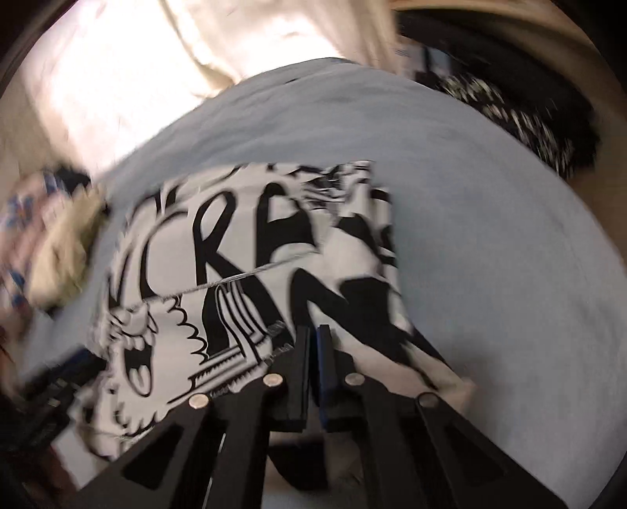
**please estimate depth for the spot at <457, 240>
In millimetres, please. No need to be exact.**
163

**Does the spot at <232, 107> lie farther from the camera than the spot at <281, 261>?**
yes

**How far away does the spot at <206, 101> sit from the point where this was shot (millimetres)? No need to be exact.**
846

**dist the spot at <281, 261> to the spot at <232, 107> (millimetres)? No need to be exact.**
694

**For the spot at <281, 381> and the spot at <406, 80>, which is farther from the camera?**
spot at <406, 80>

**depth from camera for the spot at <355, 66>
In millimetres, please. No need to be exact.**
542

**If I drew a straight line from the spot at <281, 381> to the spot at <206, 101>, how long would it be (millimetres)? No need to be exact.**
1250

